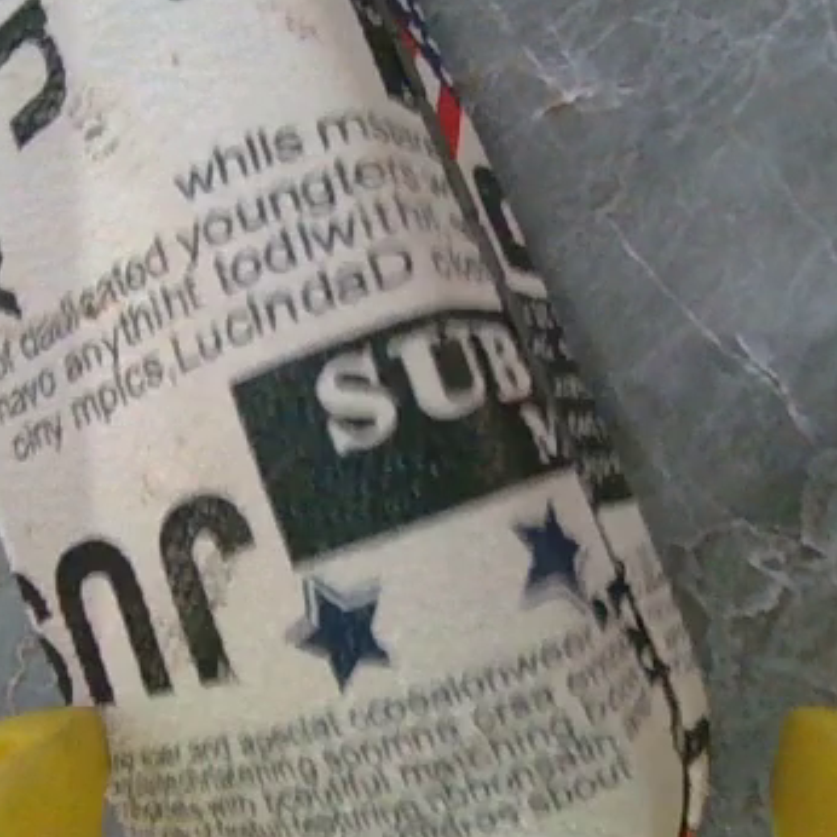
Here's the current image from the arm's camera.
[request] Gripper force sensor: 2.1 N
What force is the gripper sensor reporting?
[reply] The gripper force sensor reports 2.1 N.
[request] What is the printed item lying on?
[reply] A grey, marbled surface
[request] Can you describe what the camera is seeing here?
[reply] An off-white item printed with dark lettering and blue stars lies on a grey, stone-like surface with pale veins. It looks like fabric with a newspaper-style pattern, and a seam or edge runs down its right side. Two yellow gripper tips show at the bottom corners.
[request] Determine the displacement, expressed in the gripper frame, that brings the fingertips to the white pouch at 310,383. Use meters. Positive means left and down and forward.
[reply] 0.012, -0.038, 0.005
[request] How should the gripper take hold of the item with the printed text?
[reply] Close the fingers gently on its two long sides and lift slowly, since it looks soft and may sag.
